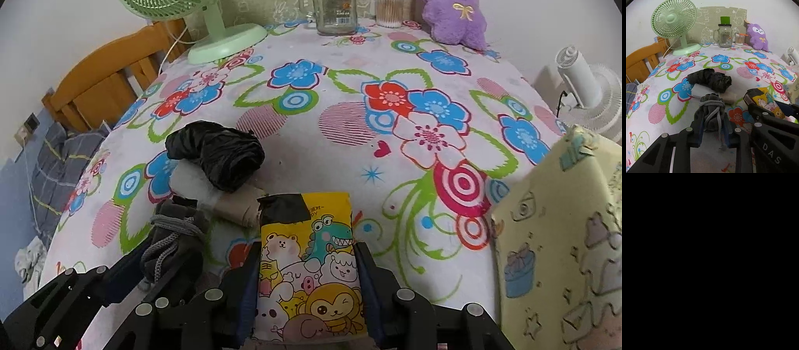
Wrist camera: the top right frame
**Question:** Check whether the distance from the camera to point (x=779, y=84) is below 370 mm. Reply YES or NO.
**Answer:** YES

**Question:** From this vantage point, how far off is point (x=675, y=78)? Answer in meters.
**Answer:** 0.239

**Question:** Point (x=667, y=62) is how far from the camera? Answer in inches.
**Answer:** 13.7

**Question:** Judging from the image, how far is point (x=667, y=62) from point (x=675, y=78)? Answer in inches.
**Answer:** 7.0

